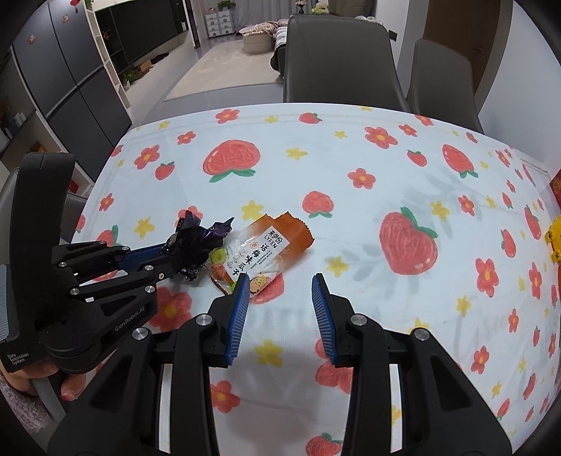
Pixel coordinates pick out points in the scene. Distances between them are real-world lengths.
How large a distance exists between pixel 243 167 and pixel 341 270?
6.71 inches

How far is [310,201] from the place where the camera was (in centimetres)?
23.5

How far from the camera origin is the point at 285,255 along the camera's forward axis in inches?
7.16

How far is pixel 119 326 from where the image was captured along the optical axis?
7.6 centimetres

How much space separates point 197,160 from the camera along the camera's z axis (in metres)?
0.277

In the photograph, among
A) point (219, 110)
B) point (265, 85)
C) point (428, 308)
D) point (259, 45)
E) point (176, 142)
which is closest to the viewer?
point (428, 308)

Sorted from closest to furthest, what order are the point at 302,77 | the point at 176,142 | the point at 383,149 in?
the point at 383,149 < the point at 176,142 < the point at 302,77

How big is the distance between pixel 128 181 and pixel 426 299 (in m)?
0.422

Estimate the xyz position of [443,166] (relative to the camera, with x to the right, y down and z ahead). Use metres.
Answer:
(0.254, -0.092, 0.258)

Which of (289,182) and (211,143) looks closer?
(289,182)

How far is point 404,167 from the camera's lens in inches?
10.09

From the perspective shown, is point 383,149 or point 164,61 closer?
point 383,149

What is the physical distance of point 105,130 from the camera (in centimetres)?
134.3

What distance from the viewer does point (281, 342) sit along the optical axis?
168mm

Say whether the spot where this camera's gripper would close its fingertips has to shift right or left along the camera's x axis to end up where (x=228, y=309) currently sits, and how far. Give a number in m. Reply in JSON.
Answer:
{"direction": "left", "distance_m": 0.025}

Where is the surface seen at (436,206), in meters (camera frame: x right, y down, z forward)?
(0.201, -0.025, 0.224)

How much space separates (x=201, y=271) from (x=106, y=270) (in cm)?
9.5

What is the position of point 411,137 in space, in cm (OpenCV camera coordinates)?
(21.7, -14.6, 28.8)

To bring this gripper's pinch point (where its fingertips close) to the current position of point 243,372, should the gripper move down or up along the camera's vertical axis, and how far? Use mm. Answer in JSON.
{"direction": "down", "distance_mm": 92}

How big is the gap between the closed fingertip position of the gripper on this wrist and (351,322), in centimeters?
5.9

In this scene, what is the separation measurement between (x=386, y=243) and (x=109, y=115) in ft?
7.587

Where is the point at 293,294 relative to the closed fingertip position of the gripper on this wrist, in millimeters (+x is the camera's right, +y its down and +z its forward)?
(11, 26, 59)

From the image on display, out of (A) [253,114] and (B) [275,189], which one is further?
(A) [253,114]

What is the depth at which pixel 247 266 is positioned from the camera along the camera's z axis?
0.587 ft

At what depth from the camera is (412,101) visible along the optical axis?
23.82 inches

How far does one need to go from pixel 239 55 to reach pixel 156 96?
1357mm

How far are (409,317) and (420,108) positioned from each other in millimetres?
800
